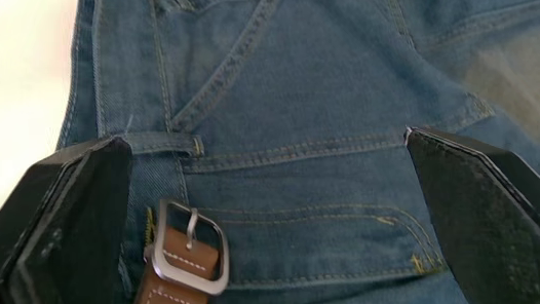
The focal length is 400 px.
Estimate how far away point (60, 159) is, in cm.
7.5
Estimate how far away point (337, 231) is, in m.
0.20
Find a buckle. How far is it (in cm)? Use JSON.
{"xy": [165, 270], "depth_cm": 15.7}
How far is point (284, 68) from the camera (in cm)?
24.7
